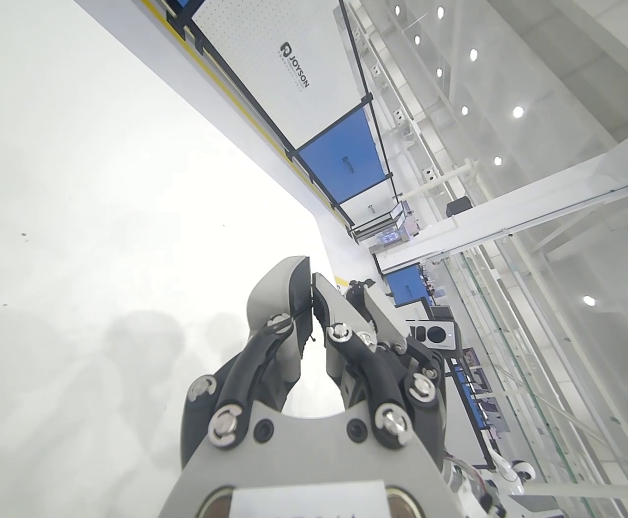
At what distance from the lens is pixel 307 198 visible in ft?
8.611

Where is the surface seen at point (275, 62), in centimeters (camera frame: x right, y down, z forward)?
(-27.5, -163.3, 168.6)

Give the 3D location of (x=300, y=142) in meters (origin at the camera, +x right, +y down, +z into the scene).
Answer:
(-0.114, -1.431, 2.403)

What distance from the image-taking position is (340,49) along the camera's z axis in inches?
66.35

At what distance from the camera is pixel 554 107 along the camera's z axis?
2734 millimetres

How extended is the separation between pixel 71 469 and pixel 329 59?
2.446m

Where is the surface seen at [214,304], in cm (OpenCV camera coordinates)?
(-11.9, 3.8, 27.0)

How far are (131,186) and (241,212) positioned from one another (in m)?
0.170

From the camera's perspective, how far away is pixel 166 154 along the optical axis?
0.928 feet

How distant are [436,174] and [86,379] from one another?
5860 mm

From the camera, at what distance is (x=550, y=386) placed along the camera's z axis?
4035mm

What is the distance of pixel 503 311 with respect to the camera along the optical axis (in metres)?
4.615

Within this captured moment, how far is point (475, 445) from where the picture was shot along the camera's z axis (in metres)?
0.908

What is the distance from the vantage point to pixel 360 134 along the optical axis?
8.075 ft

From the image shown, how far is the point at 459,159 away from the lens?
4.732 meters

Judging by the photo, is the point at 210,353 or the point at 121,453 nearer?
the point at 121,453

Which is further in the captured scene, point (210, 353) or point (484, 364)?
point (484, 364)

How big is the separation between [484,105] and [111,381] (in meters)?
5.778

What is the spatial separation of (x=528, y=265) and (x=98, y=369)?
18.655 ft

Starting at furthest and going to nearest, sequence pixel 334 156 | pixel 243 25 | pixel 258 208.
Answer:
1. pixel 334 156
2. pixel 243 25
3. pixel 258 208

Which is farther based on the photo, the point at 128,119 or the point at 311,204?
the point at 311,204

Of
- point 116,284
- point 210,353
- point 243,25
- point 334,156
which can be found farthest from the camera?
point 334,156

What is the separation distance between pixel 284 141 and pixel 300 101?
1.361ft
